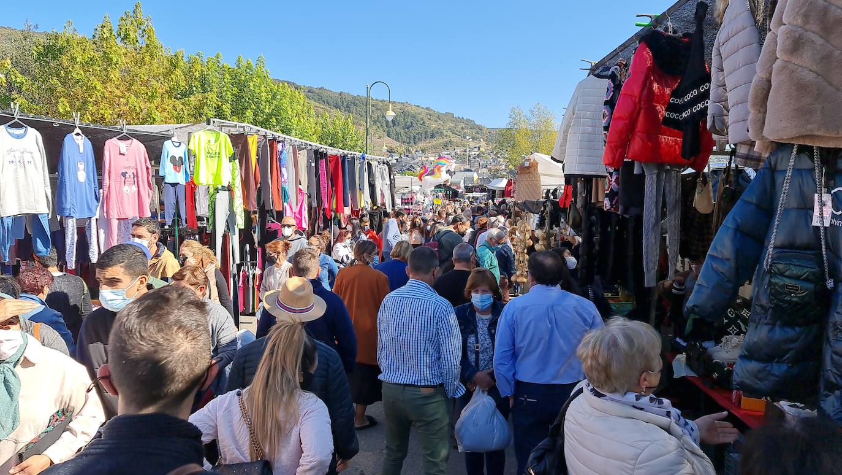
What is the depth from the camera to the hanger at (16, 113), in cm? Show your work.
Edge pixels: (12, 102), (12, 127)
Physical size across the line of sight ≈ 24.9 cm
Size in the image = 127 - 102 = 25 px
Focal length ≈ 520 px
Distance = focal length · physical size / size in the image = 520 · 24.9 / 25 = 517.9 cm
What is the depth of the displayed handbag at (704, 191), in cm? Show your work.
Edge pixels: (703, 173), (703, 214)
Physical size across the line of sight ≈ 30.8 cm
Size in the image = 214 - 173 = 41 px
Distance = focal length · physical size / size in the image = 520 · 30.8 / 41 = 390.6 cm
